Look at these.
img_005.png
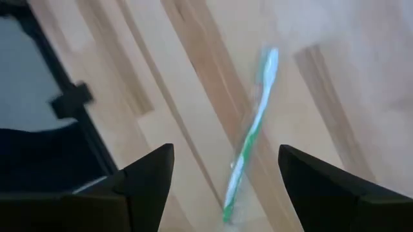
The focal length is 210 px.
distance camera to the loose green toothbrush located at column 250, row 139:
21 centimetres
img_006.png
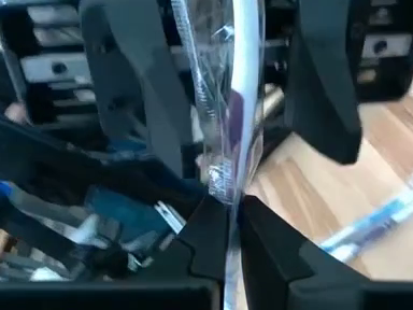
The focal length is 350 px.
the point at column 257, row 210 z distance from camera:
9 centimetres
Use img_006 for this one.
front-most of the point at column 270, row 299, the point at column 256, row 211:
the point at column 270, row 299
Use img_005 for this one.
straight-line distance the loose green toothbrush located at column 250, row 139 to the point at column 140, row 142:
13 centimetres
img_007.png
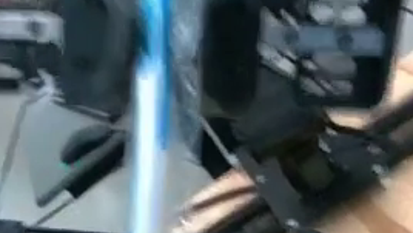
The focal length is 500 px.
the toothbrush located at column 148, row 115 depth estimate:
13 centimetres
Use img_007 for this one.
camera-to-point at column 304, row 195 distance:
60 centimetres
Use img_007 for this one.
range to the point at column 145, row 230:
14 centimetres
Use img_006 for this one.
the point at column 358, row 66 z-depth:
15 centimetres
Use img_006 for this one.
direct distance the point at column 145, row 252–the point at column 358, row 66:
74 centimetres
